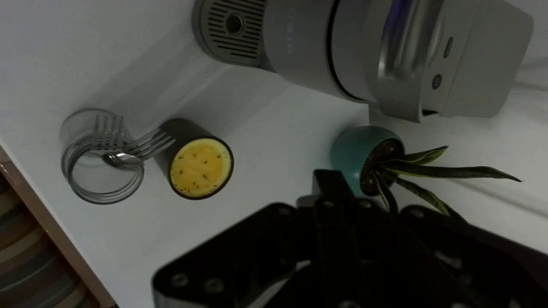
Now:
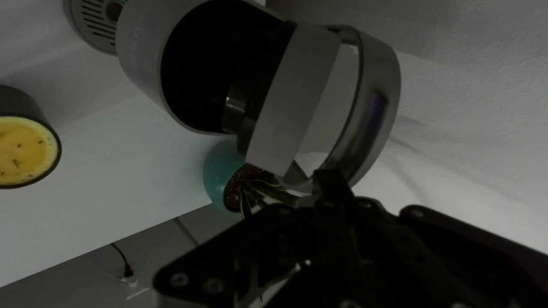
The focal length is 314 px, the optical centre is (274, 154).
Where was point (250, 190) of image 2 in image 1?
[384, 171]
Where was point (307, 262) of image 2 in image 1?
on the gripper
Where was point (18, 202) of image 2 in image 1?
[196, 212]
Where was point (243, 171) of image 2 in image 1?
[374, 154]
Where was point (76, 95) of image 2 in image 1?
[225, 114]
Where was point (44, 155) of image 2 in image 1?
[222, 166]
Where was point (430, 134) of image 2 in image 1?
out of view
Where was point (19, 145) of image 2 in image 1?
[205, 162]
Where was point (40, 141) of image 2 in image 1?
[218, 155]
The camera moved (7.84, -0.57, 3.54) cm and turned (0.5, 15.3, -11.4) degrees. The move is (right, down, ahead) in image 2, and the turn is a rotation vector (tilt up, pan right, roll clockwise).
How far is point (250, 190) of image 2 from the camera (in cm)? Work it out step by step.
Match in image 1: (384, 171)
Lens distortion: small
Corrected for the turn = (384, 171) rotated by (-0.5, -15.3, 11.4) degrees = (291, 185)
Disparity in x = 291 − 250 = 41 px
Pixels from centre = 291 − 274 = 17 px
Depth = (focal length × move right − pixels from centre × move ahead) / disparity = (314 × 7.84 − 17 × 3.54) / 41 = (2461.76 − 60.18) / 41 = 2401.58 / 41 = 58.6 cm
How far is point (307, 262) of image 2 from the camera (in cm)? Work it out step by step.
Match in image 1: it moves with the camera, so can't triangulate
Depth by eye ≈ 12.6 cm
